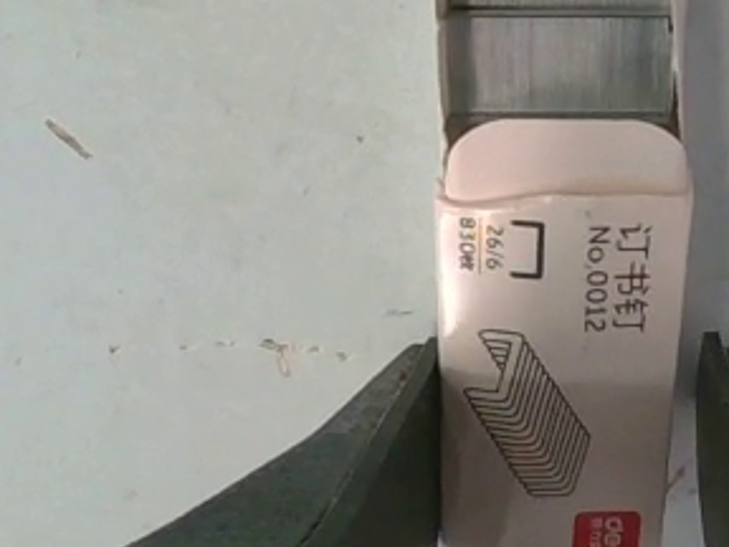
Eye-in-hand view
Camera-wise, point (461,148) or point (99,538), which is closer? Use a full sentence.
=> Out of point (461,148) and point (99,538), closest to the camera is point (461,148).
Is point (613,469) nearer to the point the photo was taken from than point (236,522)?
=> no
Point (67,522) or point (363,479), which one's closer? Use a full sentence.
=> Between point (363,479) and point (67,522), the one closer to the camera is point (363,479).
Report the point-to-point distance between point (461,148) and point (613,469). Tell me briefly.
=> Between point (461,148) and point (613,469), the distance is 0.04 metres.
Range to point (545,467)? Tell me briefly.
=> The camera depth at point (545,467) is 0.13 metres.
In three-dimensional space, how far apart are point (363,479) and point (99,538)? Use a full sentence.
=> Point (99,538) lies at a distance from point (363,479) of about 0.09 metres.
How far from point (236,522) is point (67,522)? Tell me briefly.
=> Point (67,522) and point (236,522) sit about 0.10 metres from each other.
